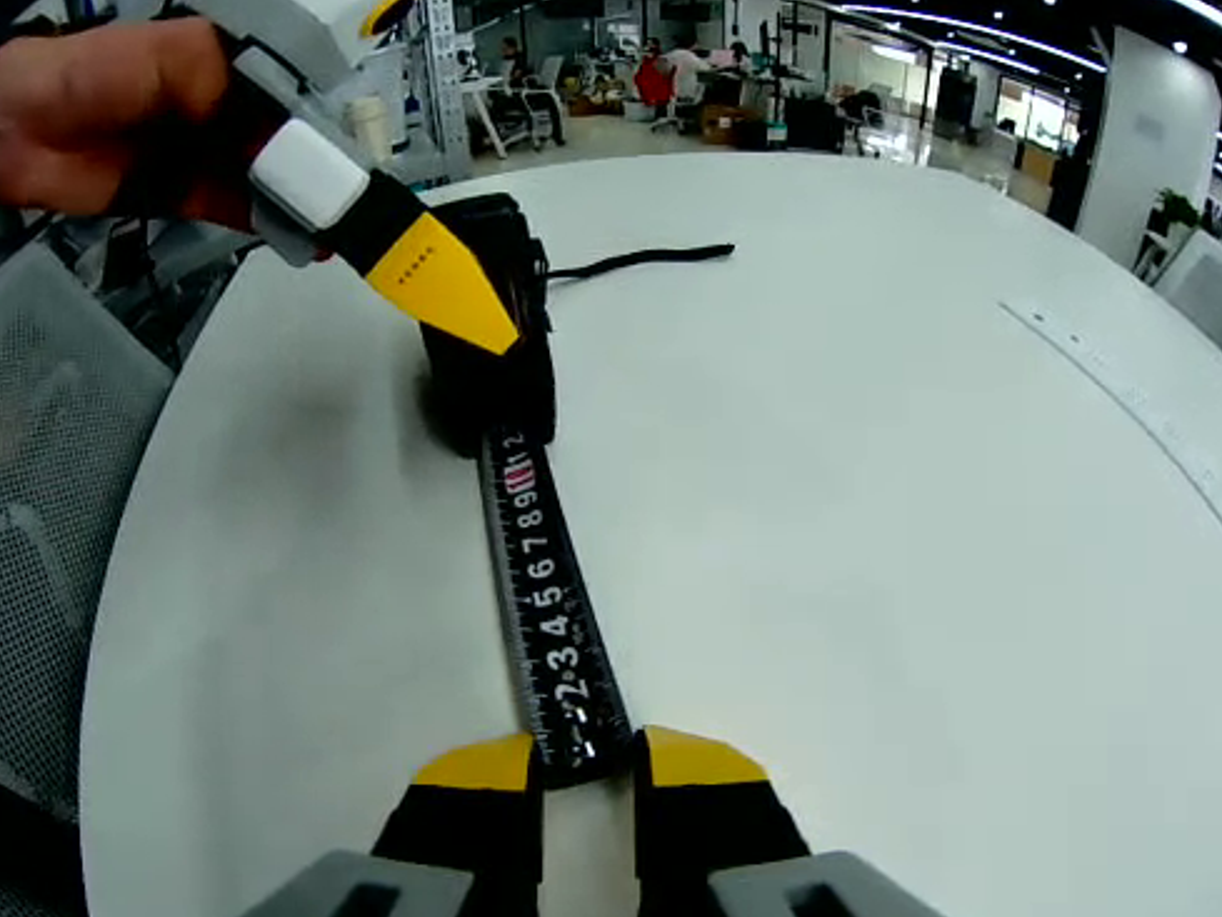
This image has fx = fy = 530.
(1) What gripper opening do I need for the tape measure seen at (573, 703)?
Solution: Measured across, the tape measure seen at (573, 703) comes to 2.3 centimetres.
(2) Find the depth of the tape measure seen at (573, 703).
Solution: The estimated depth of the tape measure seen at (573, 703) from the camera is 11.4 centimetres.
